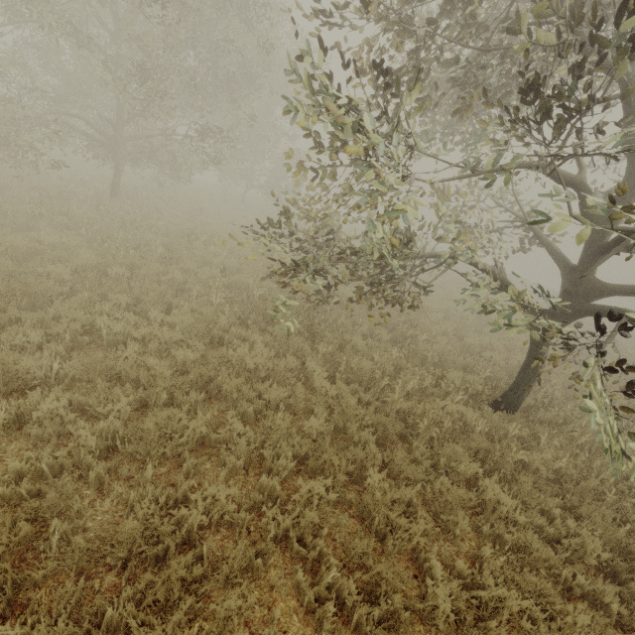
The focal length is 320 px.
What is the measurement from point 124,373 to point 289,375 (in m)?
2.72

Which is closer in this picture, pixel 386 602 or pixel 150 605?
pixel 150 605

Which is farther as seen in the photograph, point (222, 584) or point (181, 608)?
point (222, 584)

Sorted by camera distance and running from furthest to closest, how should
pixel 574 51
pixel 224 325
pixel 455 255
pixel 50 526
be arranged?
pixel 224 325 → pixel 455 255 → pixel 50 526 → pixel 574 51

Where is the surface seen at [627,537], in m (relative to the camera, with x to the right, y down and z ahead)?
(4.55, 3.23, 4.66)

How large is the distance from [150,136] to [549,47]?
1483cm

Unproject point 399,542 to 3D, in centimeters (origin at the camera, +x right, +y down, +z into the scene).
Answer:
(102, 280, 395)

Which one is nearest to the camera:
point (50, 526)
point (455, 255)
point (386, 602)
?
point (50, 526)

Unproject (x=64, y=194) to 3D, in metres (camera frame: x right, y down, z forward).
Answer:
(-10.22, -4.96, 12.85)

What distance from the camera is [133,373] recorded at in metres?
5.22

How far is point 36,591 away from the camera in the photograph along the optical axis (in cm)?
267

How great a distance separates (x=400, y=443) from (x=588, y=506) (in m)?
2.91

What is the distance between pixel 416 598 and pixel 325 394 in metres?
3.38

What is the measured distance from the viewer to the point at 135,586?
9.04 feet

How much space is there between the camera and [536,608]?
356 cm

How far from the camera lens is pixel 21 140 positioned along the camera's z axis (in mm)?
10844

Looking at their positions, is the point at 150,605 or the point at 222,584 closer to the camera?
the point at 150,605

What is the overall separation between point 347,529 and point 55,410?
4000mm

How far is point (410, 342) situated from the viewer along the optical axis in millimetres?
8797

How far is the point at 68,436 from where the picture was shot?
417 cm

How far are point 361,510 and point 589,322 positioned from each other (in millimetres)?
25640

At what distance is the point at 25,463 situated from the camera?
3.71 metres

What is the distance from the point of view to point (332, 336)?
8125 millimetres
